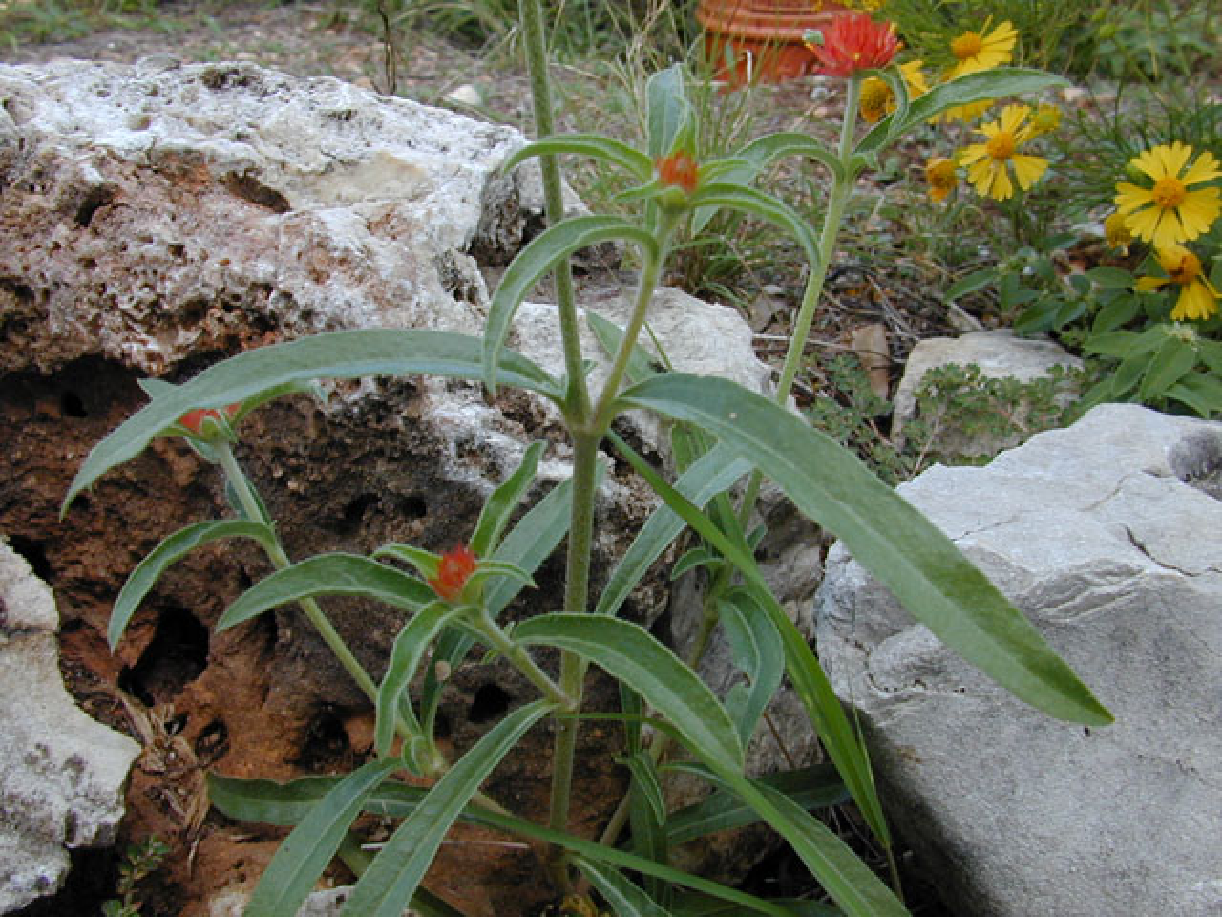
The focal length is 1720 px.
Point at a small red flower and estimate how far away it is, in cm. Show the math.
Location: (856, 44)
Endpoints: (810, 52), (894, 37)
Span in the image = √((894 - 810)² + (52 - 37)²) = 85 px
True span ≈ 2.4 cm
Distance from the camera = focal length × true span / span in the image = 1720 × 2.4 / 85 = 48.6 cm
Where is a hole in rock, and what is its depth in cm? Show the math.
Location: (168, 658)
Endpoints: (140, 698), (195, 619)
Span in the image = √((195 - 140)² + (698 - 619)²) = 96 px
True span ≈ 3.1 cm
Distance from the camera = focal length × true span / span in the image = 1720 × 3.1 / 96 = 55.5 cm
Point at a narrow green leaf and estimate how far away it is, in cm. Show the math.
Location: (306, 367)
Endpoints: (81, 467), (527, 360)
Span in the image = √((527 - 81)² + (467 - 360)²) = 459 px
True span ≈ 10.9 cm
Distance from the camera = focal length × true span / span in the image = 1720 × 10.9 / 459 = 40.8 cm
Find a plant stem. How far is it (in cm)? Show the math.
Location: (812, 281)
Endpoints: (743, 526), (858, 79)
Span in the image = √((858 - 743)² + (526 - 79)²) = 462 px
True span ≈ 13.4 cm
Distance from the camera = focal length × true span / span in the image = 1720 × 13.4 / 462 = 49.9 cm
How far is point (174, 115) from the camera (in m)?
0.567
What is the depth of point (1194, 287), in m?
0.683
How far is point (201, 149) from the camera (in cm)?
54.6
